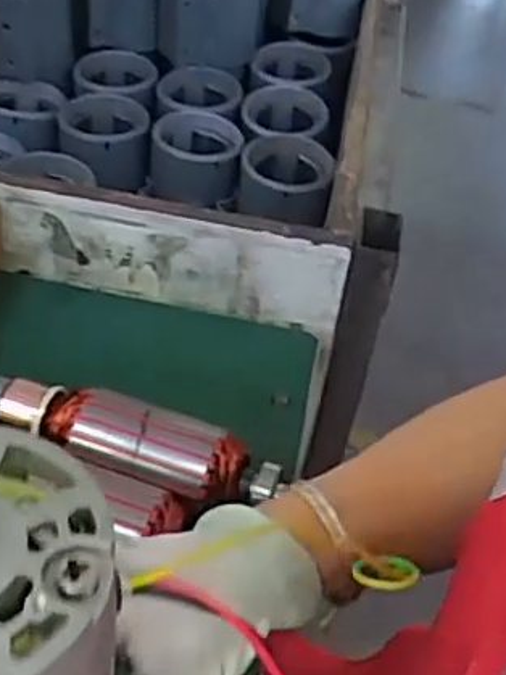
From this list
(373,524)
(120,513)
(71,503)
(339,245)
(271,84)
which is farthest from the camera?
(271,84)

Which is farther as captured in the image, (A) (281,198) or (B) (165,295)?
(A) (281,198)

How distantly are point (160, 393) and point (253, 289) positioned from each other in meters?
0.104

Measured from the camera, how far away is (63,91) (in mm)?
821

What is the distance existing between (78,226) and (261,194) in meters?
0.178

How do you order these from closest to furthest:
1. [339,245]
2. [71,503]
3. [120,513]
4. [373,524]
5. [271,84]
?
[71,503]
[373,524]
[120,513]
[339,245]
[271,84]

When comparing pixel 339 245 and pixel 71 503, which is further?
pixel 339 245

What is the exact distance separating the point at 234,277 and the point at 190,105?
0.241 meters

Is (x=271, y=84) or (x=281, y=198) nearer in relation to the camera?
(x=281, y=198)

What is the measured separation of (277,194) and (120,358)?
20.0cm

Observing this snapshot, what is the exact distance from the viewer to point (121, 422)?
1.710 ft

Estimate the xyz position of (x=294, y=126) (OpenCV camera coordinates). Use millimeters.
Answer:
(37, -192, 820)

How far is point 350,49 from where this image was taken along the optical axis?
3.014ft

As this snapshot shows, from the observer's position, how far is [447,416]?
1.443 feet

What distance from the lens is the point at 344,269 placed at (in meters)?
0.639

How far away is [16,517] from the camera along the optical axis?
237 mm

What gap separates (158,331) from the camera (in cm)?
66.0

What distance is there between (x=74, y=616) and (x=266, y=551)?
0.154 m

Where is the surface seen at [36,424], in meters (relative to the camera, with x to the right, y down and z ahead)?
(-0.127, 0.051, 0.534)

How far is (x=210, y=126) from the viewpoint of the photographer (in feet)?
2.680

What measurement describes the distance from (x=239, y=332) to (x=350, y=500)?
0.273 m

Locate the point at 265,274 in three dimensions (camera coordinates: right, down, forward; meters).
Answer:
(0.008, -0.045, 0.646)

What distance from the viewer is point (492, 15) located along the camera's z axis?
2.651 m
